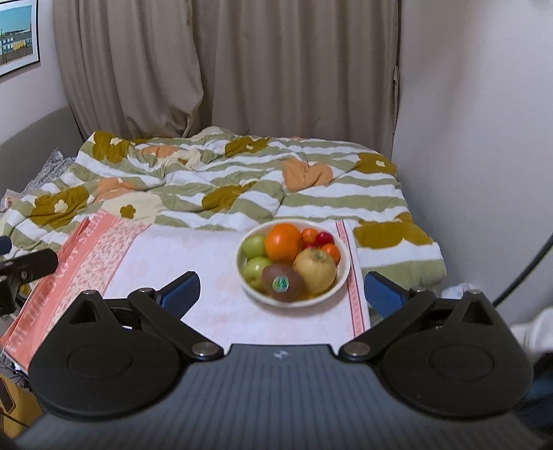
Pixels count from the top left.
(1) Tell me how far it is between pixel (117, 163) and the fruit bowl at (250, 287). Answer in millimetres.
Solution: 1048
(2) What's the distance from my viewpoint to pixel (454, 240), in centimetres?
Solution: 78.0
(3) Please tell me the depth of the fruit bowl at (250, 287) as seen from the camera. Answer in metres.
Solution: 0.383
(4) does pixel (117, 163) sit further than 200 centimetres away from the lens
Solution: No.
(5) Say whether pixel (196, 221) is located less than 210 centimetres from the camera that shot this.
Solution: Yes.
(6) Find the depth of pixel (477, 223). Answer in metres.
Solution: 0.651
